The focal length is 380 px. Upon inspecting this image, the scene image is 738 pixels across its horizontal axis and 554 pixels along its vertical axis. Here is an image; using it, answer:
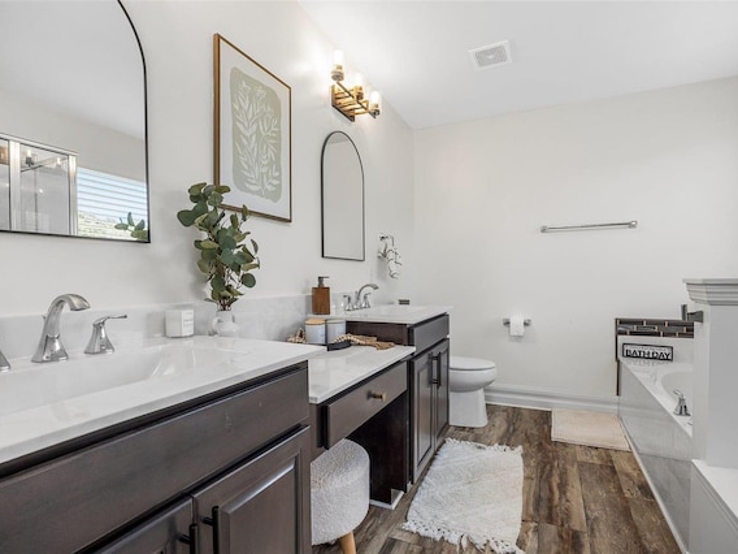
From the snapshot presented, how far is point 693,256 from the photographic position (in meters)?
2.56

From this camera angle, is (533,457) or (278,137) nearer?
(278,137)

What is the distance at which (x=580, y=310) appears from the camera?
286cm

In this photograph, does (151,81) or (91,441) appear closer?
(91,441)

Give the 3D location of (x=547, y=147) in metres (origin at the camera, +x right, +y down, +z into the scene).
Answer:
(1.43, -1.03, 2.97)

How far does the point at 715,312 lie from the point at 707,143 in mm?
2094

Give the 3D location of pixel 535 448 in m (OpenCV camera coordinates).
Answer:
(1.03, 1.05, 2.29)

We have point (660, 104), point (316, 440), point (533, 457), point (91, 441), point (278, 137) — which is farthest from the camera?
point (660, 104)

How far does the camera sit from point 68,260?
100cm

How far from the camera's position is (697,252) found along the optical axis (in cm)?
255

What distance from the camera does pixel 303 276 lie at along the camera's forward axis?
191 cm

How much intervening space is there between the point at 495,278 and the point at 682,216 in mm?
1344

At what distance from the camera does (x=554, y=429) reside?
253cm

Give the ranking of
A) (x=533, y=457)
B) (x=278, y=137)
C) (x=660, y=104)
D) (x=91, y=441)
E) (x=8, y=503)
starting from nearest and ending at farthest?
(x=8, y=503) → (x=91, y=441) → (x=278, y=137) → (x=533, y=457) → (x=660, y=104)

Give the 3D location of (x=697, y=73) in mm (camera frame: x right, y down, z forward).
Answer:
(2177, -1348, 2435)

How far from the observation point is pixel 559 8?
1885 millimetres

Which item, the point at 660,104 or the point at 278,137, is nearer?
the point at 278,137

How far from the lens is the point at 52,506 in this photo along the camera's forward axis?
1.69 ft

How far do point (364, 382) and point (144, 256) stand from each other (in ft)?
2.66

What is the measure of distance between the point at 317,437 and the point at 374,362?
0.41 m

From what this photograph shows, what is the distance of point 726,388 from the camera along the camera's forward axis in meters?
1.16

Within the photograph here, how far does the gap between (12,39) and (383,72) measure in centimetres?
200

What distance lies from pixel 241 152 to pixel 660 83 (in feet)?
9.48
